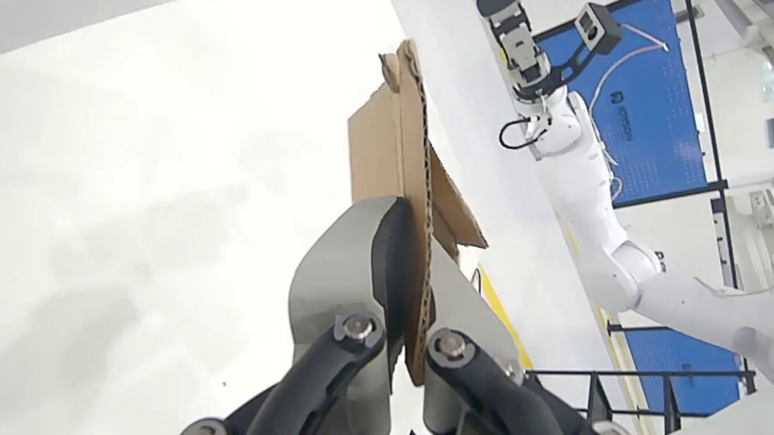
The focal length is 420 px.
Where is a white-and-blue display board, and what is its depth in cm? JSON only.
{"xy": [643, 115], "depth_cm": 296.1}
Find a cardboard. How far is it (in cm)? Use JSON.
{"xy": [393, 160], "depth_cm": 13.8}
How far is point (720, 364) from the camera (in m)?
3.630
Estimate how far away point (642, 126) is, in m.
3.004
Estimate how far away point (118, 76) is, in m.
0.339
